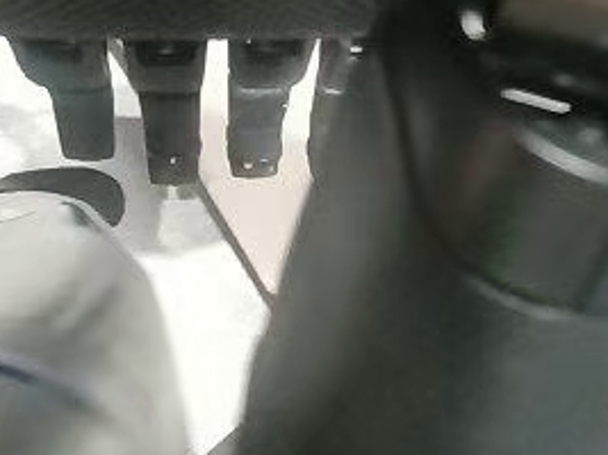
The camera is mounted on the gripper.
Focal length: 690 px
(1) Let me know whether the surface at (78,19) is farther from the camera than 50 millimetres.
A) No
B) Yes
Solution: B) Yes
(2) For this image, determine the depth of the surface at (438,437).
A) 59 millimetres
B) 117 millimetres
Solution: A) 59 millimetres
(3) Next, the distance between the surface at (78,19) and the surface at (37,158).
A) 617 millimetres
B) 934 millimetres
Solution: A) 617 millimetres
(4) From this vantage point, how far off is the surface at (37,158)?
A) 931 millimetres
B) 645 millimetres
C) 310 millimetres
D) 447 millimetres
Solution: B) 645 millimetres
(5) For this image, determine the depth of the surface at (281,406).
A) 69 millimetres
B) 119 millimetres
Solution: A) 69 millimetres
